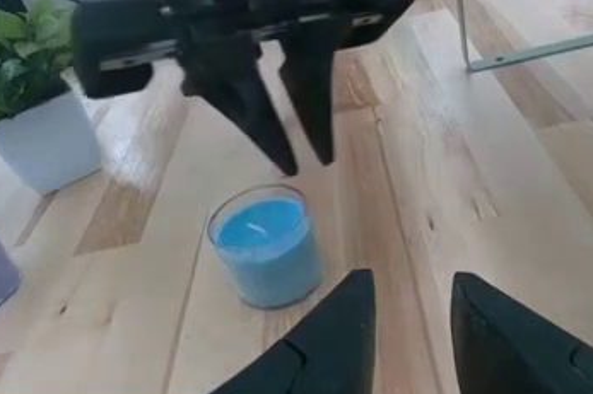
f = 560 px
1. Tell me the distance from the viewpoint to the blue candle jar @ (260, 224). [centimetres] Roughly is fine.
around 28 cm
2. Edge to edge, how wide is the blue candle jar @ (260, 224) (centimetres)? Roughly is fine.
around 5 cm
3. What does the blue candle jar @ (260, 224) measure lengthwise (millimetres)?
around 66 mm
